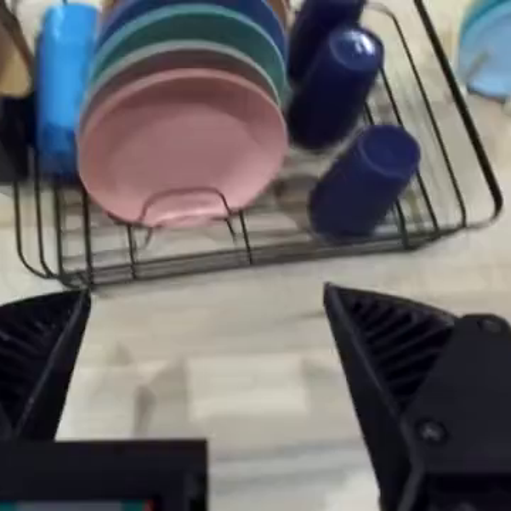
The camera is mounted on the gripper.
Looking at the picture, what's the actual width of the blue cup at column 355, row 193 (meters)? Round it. roughly 0.06 m
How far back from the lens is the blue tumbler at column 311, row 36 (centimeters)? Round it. That's 51 cm.
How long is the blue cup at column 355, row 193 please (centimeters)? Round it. Probably 12 cm.
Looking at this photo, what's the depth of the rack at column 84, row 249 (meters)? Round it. Roughly 0.50 m.
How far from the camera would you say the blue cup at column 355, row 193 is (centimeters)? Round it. Around 44 cm.
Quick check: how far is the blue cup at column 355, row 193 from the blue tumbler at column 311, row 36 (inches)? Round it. Estimated: 7 in.
